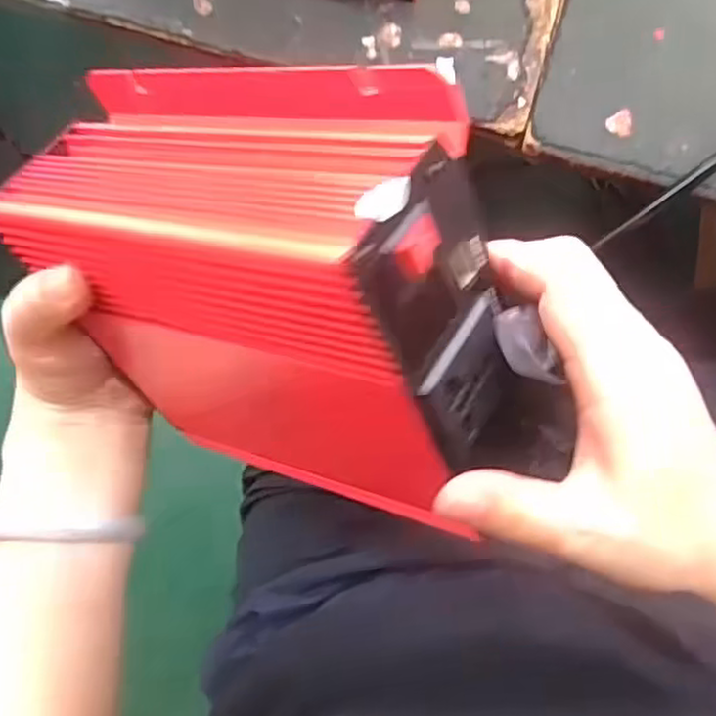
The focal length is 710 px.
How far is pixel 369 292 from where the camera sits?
0.627 feet

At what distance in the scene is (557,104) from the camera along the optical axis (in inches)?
14.48

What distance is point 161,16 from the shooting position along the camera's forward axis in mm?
402

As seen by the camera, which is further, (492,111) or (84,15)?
(84,15)

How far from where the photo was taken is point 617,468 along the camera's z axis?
0.711ft

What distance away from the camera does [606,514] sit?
0.709 ft

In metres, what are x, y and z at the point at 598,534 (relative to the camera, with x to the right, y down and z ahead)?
(0.078, 0.057, 0.216)

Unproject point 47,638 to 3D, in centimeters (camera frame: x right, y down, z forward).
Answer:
(-13.4, 12.8, 34.4)

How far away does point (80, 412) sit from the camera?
354 millimetres

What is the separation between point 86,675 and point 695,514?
0.29 meters

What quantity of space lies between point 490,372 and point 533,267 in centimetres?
3.8

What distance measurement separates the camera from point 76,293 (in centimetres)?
27.5

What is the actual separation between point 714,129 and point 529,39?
108mm

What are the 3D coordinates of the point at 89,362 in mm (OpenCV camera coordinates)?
(-108, 4, 329)

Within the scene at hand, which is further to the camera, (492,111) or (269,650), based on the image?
(269,650)

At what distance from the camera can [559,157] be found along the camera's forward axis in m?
0.37

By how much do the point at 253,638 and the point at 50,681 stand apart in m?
0.14

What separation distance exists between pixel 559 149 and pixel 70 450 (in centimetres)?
27.8

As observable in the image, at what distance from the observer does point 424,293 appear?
0.684 feet
